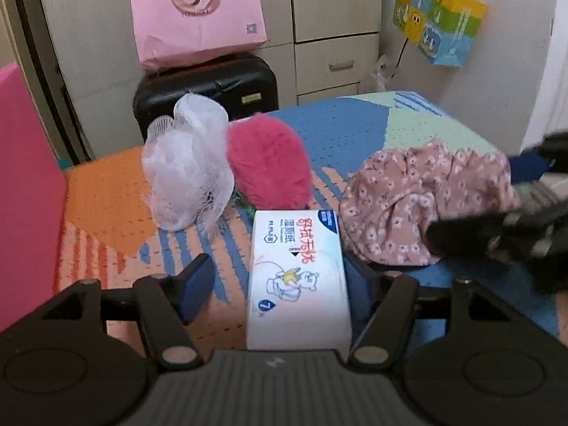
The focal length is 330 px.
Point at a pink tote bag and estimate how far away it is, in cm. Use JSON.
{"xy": [197, 9], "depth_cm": 67.5}
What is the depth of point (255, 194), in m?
0.17
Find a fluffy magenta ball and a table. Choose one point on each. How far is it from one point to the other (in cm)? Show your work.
Fluffy magenta ball: at (267, 163), depth ≈ 16.7 cm
Table: at (314, 124), depth ≈ 27.2 cm
Gap in the image plane ≈ 5.5 cm
Depth gap = 27.2 − 16.7 = 10.5 cm
Straight-line distance = √(gap in the image plane² + depth gap²) = √(5.5² + 10.5²) = 11.9 cm
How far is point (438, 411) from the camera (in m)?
0.04
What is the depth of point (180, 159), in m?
0.17
